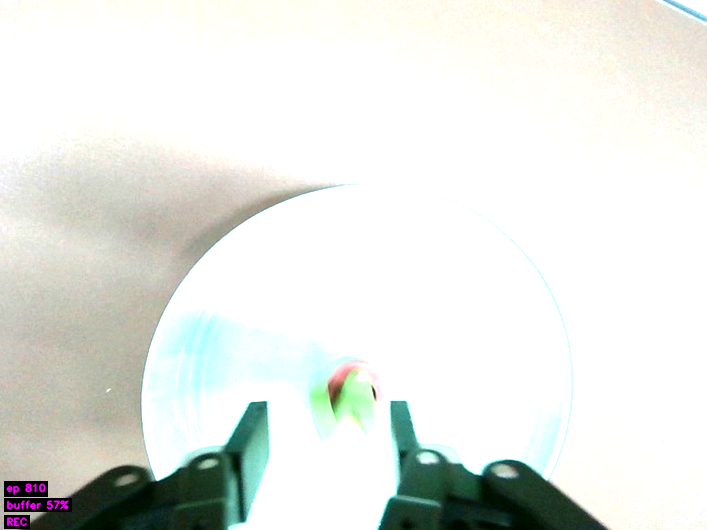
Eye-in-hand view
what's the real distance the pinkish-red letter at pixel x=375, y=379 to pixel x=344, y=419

approximately 2.4 cm

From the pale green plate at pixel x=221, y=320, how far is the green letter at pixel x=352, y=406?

approximately 7.4 cm

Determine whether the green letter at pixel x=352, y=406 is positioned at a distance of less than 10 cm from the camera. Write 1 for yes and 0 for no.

0

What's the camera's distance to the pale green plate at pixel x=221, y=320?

approximately 19.5 cm

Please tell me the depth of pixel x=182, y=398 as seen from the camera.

approximately 19.2 cm

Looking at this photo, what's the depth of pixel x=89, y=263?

approximately 19.3 cm

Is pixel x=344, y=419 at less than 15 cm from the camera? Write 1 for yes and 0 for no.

0

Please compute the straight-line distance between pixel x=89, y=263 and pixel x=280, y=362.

approximately 9.9 cm

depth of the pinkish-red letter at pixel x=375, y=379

approximately 21.0 cm

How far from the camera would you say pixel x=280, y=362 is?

approximately 20.5 cm

